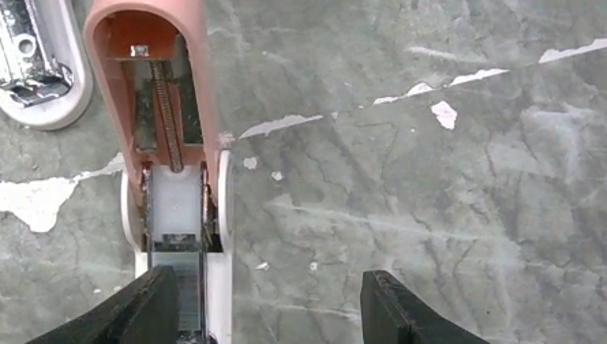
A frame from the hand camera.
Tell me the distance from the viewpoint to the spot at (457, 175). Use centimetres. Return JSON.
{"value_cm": 17.9}
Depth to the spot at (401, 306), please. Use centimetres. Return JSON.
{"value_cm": 11.0}
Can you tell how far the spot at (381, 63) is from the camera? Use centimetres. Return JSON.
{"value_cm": 18.2}
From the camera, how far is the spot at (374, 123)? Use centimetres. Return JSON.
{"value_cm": 18.0}
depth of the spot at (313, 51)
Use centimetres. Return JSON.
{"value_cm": 18.1}
